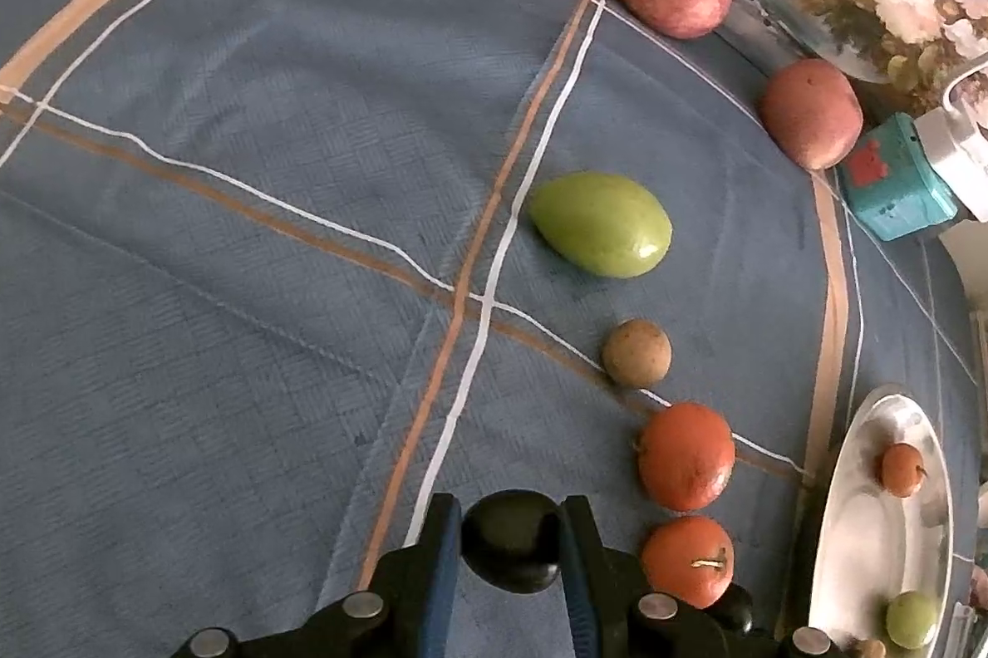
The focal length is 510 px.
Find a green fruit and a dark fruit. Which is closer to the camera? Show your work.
Green fruit: pixel (602, 222), depth ≈ 16.9 cm
Dark fruit: pixel (510, 529), depth ≈ 11.5 cm
Comparison: 11.5 < 16.9
Closer: dark fruit
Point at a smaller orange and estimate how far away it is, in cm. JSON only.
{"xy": [685, 556], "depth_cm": 15.9}
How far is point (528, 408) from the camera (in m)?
0.171
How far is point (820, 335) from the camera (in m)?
0.251
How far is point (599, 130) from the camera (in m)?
0.212
